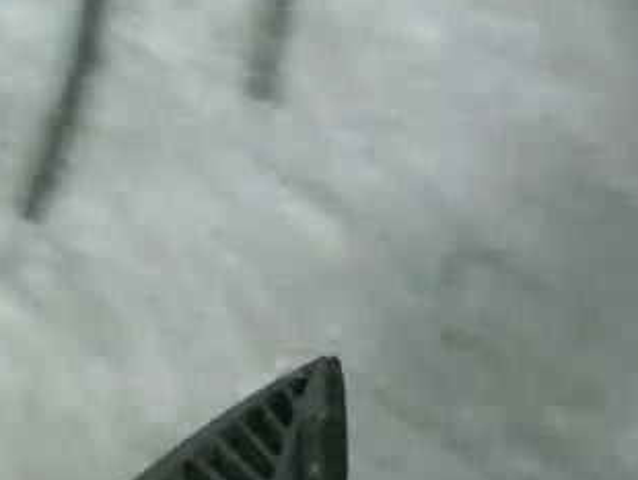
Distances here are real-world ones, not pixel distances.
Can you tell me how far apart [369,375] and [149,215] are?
5.3 centimetres

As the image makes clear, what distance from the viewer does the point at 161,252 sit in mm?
181

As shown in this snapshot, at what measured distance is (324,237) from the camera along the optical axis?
7.25 inches

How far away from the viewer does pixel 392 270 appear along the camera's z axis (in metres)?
0.185

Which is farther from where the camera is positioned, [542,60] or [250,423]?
[542,60]

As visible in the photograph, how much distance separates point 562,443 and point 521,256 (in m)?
0.040

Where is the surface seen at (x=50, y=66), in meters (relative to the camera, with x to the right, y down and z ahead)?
(-0.049, -0.032, 0.180)

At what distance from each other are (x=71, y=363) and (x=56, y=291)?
0.014 m

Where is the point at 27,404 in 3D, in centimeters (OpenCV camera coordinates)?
(-5.3, 3.0, 17.7)

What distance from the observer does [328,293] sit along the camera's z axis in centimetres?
18.4

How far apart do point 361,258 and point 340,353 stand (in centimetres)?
1.9

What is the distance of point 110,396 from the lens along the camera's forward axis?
178 millimetres

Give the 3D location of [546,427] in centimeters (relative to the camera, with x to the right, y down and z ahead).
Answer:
(4.7, 3.9, 18.7)

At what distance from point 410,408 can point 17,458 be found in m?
0.073

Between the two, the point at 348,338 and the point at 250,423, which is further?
the point at 348,338

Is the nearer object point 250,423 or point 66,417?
point 250,423

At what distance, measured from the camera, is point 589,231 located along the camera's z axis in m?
0.190

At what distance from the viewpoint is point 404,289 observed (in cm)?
18.5

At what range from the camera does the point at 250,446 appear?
0.111 m

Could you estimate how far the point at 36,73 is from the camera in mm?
180

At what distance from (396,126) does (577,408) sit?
2.73 inches
